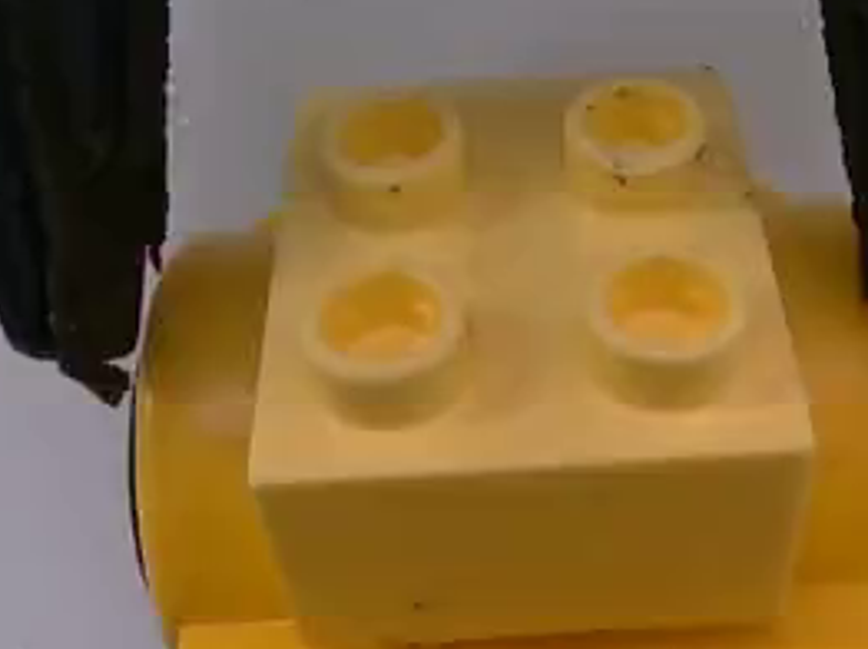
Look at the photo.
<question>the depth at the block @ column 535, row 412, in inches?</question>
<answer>3.1 inches</answer>
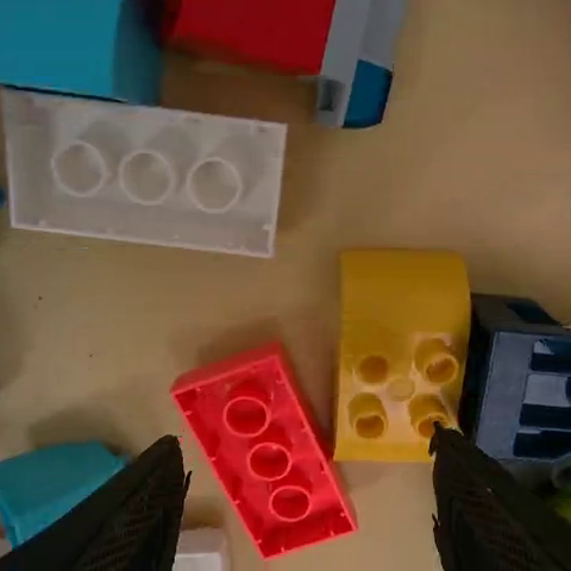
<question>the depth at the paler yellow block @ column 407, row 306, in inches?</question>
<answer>4.6 inches</answer>
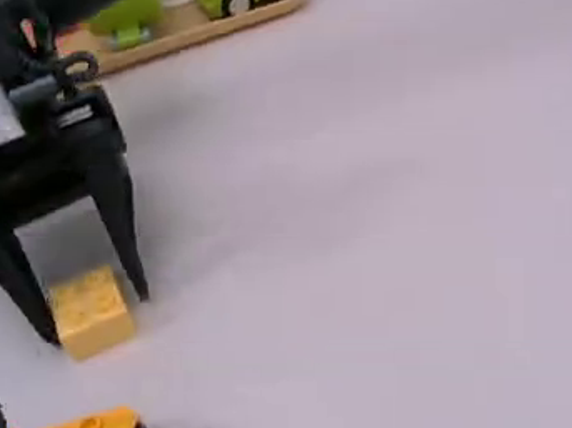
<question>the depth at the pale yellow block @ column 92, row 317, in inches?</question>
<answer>12.1 inches</answer>
